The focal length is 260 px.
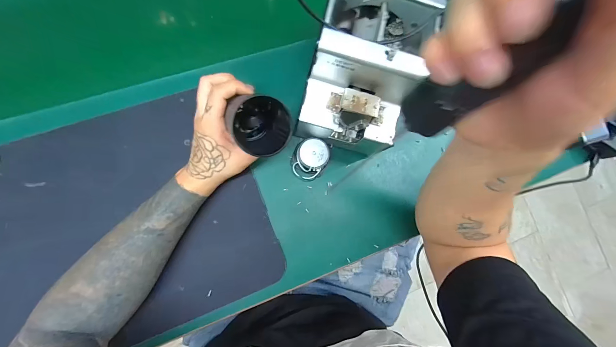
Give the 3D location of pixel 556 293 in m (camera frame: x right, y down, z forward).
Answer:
(1.179, 0.569, 1.231)

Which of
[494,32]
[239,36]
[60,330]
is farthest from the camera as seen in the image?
[239,36]

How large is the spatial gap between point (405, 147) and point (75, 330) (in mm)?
452

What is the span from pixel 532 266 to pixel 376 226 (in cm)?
132.4

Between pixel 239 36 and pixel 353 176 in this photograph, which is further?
pixel 239 36

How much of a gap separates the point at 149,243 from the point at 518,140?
348mm

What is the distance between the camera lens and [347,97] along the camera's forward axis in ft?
0.982

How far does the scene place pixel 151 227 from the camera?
295 mm

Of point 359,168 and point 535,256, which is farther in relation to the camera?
point 535,256

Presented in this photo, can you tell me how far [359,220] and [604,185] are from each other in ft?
5.591

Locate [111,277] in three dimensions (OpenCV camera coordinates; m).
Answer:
(-0.208, 0.111, 0.275)

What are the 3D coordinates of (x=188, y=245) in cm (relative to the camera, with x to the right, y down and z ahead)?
(-16.0, 9.6, 34.7)

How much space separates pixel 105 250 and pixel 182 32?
0.899 m

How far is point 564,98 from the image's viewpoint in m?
0.110

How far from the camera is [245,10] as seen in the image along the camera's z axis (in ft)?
3.326

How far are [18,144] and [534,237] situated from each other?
177.5 cm

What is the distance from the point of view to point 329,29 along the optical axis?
10.29 inches

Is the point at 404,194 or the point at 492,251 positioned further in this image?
the point at 404,194

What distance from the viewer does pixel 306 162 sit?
0.360 metres

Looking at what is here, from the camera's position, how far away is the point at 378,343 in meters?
0.263

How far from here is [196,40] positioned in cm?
97.1

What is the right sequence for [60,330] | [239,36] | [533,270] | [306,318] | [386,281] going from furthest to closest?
[533,270] → [239,36] → [386,281] → [306,318] → [60,330]

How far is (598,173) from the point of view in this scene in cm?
132.2
